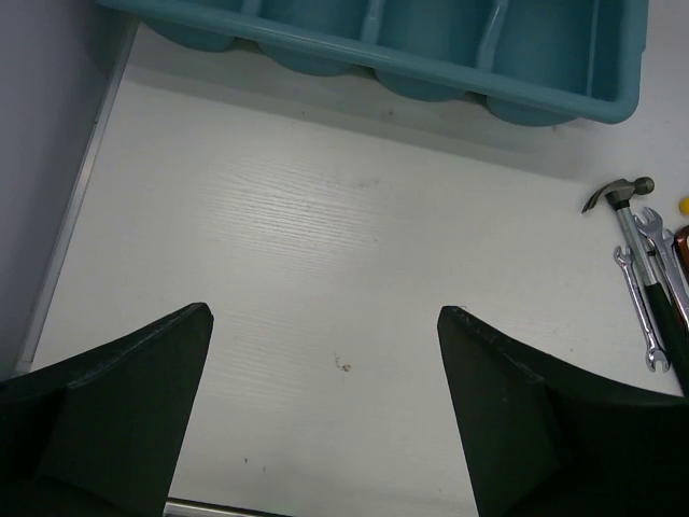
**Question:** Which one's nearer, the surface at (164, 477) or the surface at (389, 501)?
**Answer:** The surface at (164, 477).

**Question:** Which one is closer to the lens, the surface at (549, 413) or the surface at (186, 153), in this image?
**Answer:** The surface at (549, 413).

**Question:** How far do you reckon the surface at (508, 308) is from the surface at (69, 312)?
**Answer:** 0.429 m.

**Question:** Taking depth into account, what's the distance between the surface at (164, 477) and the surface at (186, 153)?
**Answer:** 0.376 m.

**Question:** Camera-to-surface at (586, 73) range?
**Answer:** 0.431 m.

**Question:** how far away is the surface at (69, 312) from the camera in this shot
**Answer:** 0.393 m.

